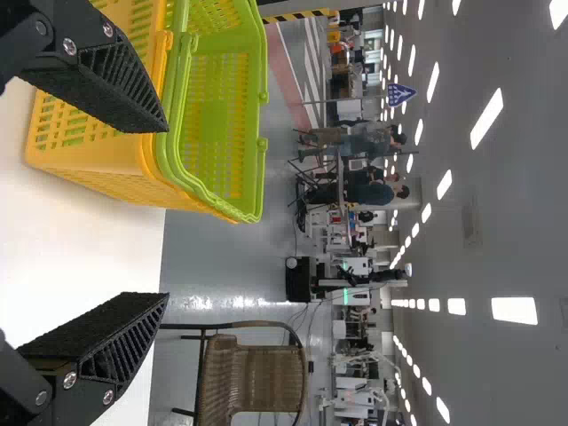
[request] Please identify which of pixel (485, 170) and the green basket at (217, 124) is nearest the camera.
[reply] the green basket at (217, 124)
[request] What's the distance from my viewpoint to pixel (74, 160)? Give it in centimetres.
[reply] It's roughly 34.4 cm from the lens.
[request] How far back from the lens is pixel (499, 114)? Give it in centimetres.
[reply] 413.6 cm, roughly.
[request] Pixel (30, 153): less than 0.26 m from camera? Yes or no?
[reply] No
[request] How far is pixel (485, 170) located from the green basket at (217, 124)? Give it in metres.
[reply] They're about 4.896 m apart.
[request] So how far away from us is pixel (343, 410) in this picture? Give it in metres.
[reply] 7.248 m.
